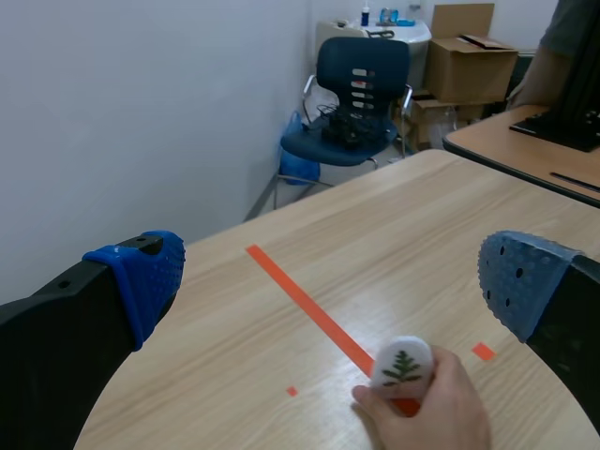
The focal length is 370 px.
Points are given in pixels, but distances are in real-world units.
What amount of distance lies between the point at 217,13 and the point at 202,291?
3.357 ft

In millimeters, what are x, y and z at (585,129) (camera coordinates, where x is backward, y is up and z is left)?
(-897, 253, -694)

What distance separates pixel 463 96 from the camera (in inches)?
86.67

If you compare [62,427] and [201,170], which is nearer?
[62,427]

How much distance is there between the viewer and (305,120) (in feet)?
6.28

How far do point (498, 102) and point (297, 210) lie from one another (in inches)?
85.05

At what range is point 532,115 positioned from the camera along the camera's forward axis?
1.02 m

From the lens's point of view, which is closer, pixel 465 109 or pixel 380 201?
pixel 380 201

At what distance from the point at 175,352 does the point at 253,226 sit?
0.833 feet

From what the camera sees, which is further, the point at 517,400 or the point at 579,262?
the point at 517,400

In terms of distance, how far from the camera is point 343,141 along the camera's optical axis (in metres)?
1.63

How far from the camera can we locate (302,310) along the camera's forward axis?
0.47m

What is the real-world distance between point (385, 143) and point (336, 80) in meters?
0.39

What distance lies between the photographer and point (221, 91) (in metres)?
1.30

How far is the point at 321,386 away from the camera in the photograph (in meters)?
0.38

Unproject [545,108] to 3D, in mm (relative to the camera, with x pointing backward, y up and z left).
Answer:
(-1062, 363, -705)

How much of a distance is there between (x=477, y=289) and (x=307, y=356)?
250 mm

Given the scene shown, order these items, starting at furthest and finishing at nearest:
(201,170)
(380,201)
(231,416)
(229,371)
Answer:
(201,170), (380,201), (229,371), (231,416)

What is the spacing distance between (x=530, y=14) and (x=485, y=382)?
8.547 ft

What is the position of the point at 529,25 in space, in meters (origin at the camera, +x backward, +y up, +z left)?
(-2.211, 1.256, -1.370)

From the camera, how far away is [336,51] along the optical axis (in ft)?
5.47

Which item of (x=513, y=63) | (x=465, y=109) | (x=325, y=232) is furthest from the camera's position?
(x=465, y=109)

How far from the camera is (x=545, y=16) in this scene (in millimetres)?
2135
